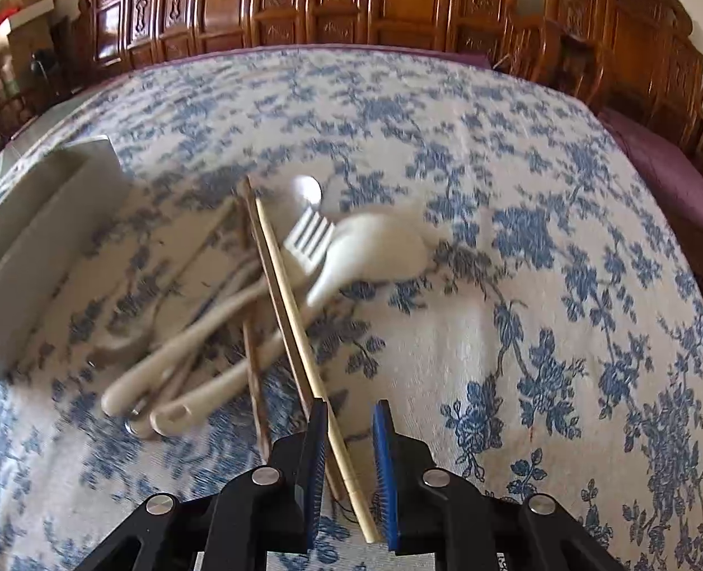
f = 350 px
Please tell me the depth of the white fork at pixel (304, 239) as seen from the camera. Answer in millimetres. 185 millimetres
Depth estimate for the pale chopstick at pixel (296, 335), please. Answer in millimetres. 154 millimetres
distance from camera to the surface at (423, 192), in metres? 0.238 metres
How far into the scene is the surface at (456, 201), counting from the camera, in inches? 9.2 inches
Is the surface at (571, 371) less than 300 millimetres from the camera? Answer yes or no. Yes
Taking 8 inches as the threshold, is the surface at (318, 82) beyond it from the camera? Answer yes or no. Yes
